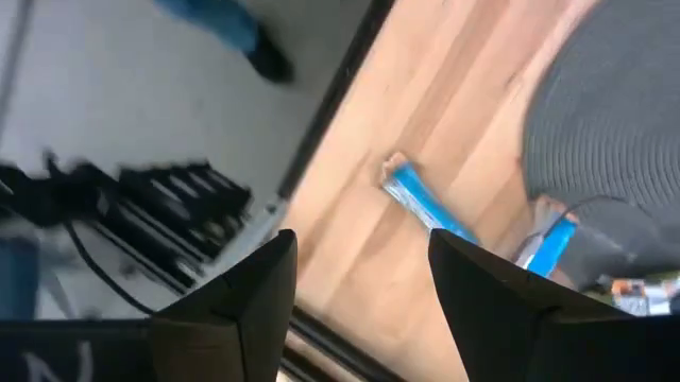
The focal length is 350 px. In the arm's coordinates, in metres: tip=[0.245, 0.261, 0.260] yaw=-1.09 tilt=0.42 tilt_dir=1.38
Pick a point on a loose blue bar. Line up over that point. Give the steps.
Loose blue bar: pixel (425, 207)
Going straight down, the gripper lands at: (433, 180)
Error right in the image ≈ -0.004 m
Error up in the image ≈ -0.026 m
Image right, in the arm's axes = (cos(yaw), sin(yaw)) = (cos(-1.09), sin(-1.09)) = (0.462, -0.887)
Image up, in the arm's axes = (-sin(yaw), cos(yaw)) = (0.887, 0.462)
Move = error right × image right + error up × image up = -0.004 × (0.462, -0.887) + (-0.026) × (0.887, 0.462) = (-0.025, -0.008) m
Goal = tip + move = (0.245, 0.261) + (-0.025, -0.008) = (0.220, 0.253) m
Length of the move = √((-0.025)² + (-0.008)²) = 0.026 m
Already lined up (within 0.02 m)? 0.026 ≥ 0.02, so no
